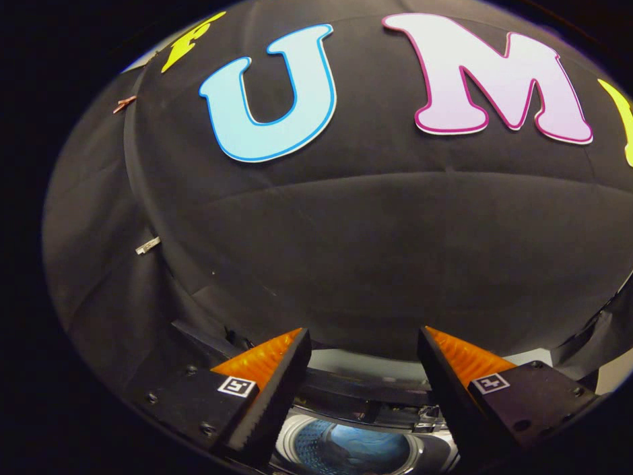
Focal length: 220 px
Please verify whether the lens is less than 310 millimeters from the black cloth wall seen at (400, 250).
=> No.
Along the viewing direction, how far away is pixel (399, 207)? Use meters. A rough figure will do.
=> About 0.36 meters.
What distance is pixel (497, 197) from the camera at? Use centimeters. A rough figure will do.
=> About 27 centimeters.
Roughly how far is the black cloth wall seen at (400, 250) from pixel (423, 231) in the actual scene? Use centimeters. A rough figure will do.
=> About 7 centimeters.
